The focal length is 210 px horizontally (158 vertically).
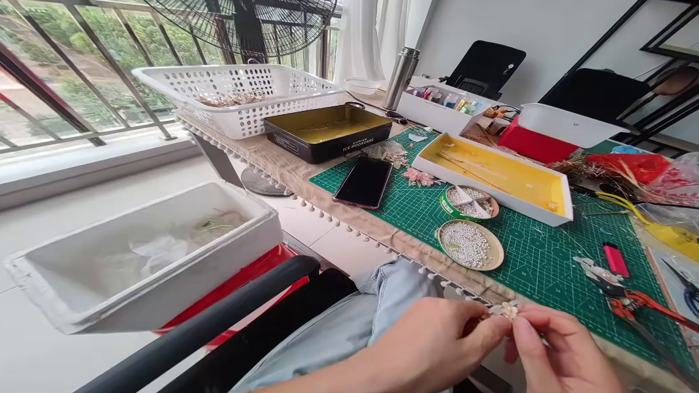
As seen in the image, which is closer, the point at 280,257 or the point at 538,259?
the point at 538,259

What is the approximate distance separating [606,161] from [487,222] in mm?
501

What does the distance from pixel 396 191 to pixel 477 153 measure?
31.4 cm

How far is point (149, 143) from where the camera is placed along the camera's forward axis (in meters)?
1.38

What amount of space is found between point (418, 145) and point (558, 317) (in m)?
0.48

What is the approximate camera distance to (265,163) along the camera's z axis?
428mm

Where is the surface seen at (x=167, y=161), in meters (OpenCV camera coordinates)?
(-1.163, -0.303, 1.515)

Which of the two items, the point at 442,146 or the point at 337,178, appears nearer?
the point at 337,178

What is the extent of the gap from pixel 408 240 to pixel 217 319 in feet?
0.98

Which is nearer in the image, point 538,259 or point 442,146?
point 538,259

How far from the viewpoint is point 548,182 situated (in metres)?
0.45

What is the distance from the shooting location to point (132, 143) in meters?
1.41

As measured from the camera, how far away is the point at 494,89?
1547mm

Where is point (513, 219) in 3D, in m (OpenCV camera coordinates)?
(0.313, 0.058, 0.369)

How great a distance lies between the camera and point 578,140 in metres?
0.42

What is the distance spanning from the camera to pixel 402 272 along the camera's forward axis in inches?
16.16

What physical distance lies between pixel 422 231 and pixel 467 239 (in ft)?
0.24

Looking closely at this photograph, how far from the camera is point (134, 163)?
1452 millimetres

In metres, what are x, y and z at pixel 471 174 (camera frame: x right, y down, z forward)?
(0.282, -0.067, 0.453)

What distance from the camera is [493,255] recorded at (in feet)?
0.99

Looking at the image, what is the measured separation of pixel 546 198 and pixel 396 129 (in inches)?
17.39
